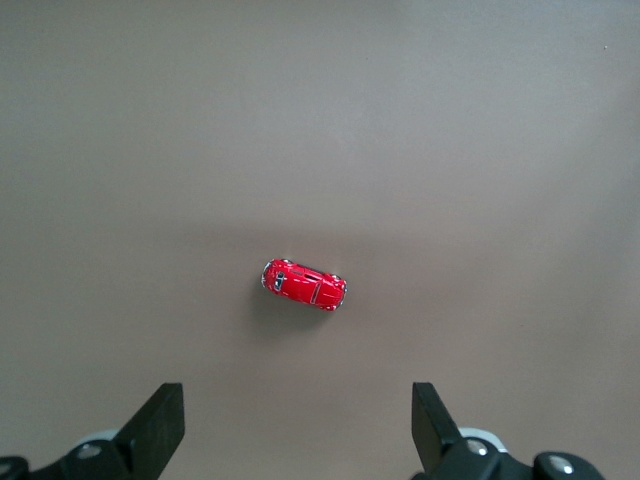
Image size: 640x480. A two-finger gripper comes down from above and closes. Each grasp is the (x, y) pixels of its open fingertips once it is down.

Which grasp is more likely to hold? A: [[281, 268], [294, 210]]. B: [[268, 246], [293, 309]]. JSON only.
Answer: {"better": "B", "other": "finger_hits_object"}

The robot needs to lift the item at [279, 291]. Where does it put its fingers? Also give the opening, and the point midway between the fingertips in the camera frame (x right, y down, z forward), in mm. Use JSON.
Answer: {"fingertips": [[297, 302], [314, 259]], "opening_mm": 62, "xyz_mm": [-22, 48, 504]}

